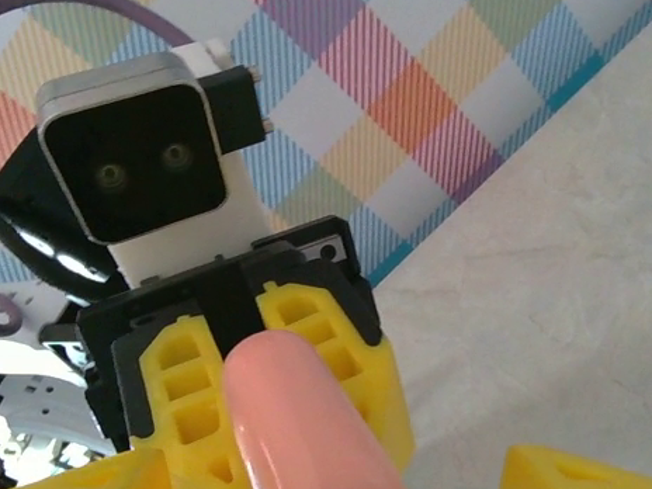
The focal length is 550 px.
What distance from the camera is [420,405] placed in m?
0.55

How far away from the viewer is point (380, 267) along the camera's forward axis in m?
0.80

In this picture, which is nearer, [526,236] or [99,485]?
[99,485]

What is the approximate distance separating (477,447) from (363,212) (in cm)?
37.1

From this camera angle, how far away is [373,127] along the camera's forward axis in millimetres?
712

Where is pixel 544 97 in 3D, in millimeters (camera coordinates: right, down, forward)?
(290, -195, 739)

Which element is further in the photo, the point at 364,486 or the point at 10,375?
the point at 10,375

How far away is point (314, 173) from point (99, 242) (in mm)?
575

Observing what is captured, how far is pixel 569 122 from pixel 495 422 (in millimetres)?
373

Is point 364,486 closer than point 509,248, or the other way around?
point 364,486

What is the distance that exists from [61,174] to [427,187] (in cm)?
65.7

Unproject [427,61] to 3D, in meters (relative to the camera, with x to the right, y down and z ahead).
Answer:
(0.125, -0.225, 0.689)

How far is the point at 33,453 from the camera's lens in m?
0.43

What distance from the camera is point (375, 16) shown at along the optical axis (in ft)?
2.15

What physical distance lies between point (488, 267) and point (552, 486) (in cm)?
55.0

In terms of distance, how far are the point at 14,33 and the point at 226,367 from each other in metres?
0.64

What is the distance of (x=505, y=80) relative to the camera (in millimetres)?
718

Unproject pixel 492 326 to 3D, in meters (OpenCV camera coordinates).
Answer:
(0.165, 0.082, 0.544)

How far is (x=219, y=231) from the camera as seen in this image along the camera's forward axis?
18.3 cm

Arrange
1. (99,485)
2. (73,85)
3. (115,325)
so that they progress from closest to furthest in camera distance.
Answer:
(99,485) < (73,85) < (115,325)

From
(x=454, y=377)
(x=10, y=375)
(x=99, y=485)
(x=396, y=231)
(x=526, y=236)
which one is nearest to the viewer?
(x=99, y=485)

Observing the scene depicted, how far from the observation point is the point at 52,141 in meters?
0.14

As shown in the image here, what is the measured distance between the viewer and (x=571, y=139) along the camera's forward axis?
2.071 feet
